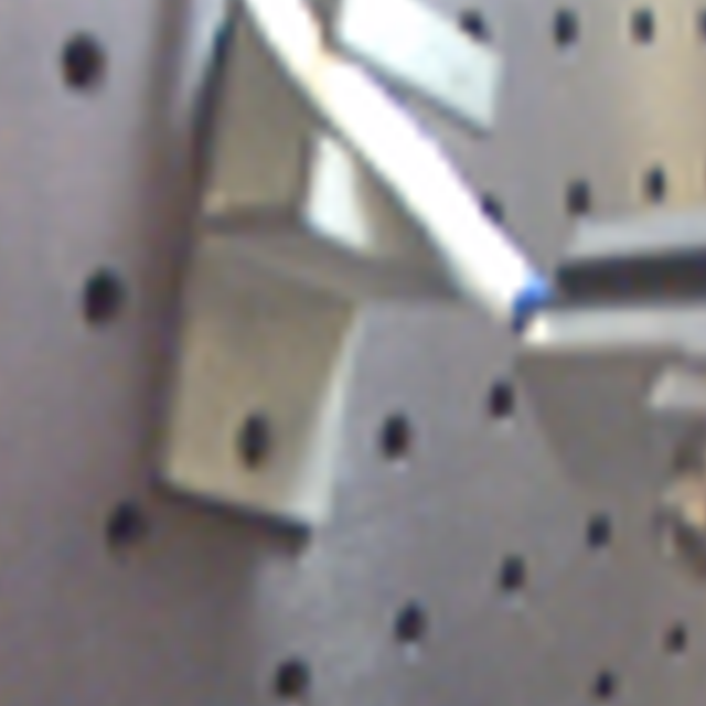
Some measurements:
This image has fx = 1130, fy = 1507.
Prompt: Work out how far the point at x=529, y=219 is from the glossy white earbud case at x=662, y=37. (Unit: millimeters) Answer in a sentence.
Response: I don't see any glossy white earbud case in this image.

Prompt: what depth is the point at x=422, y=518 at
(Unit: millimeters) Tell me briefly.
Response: About 187 millimetres.

